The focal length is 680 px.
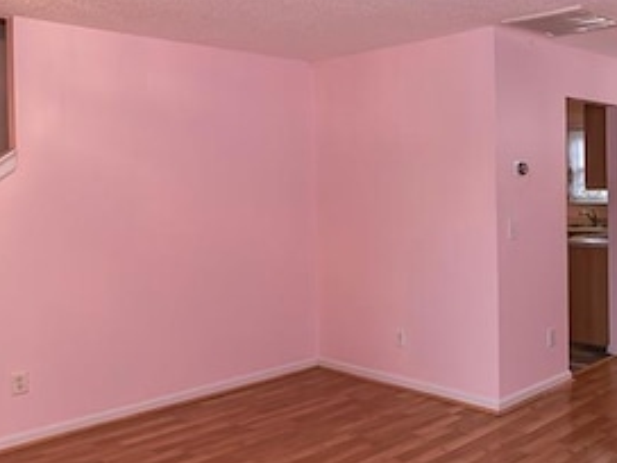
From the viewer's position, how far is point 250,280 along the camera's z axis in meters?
5.17

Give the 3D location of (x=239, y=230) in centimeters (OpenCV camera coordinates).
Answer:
(-45, -2, 510)

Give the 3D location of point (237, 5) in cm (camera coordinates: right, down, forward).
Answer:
(-35, -120, 373)

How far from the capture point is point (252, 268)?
5.18 m

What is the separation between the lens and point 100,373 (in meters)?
4.58

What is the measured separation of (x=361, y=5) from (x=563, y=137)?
1.85 meters

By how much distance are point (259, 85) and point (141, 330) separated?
188 centimetres

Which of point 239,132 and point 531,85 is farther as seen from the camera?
point 239,132

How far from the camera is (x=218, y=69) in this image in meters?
4.93

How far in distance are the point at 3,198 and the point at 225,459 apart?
1.91 metres

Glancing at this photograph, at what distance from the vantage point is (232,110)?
5.02 metres

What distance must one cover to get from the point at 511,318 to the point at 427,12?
6.45ft

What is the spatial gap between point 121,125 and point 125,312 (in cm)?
117

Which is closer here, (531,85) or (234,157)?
(531,85)

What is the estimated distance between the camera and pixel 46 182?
436 cm

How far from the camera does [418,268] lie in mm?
4649

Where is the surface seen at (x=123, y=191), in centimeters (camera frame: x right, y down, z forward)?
(-110, -26, 463)

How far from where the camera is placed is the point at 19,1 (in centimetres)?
384

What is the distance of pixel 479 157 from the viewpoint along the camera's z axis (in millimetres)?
4127

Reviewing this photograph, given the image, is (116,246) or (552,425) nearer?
(552,425)

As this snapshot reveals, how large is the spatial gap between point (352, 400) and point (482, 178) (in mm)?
1719
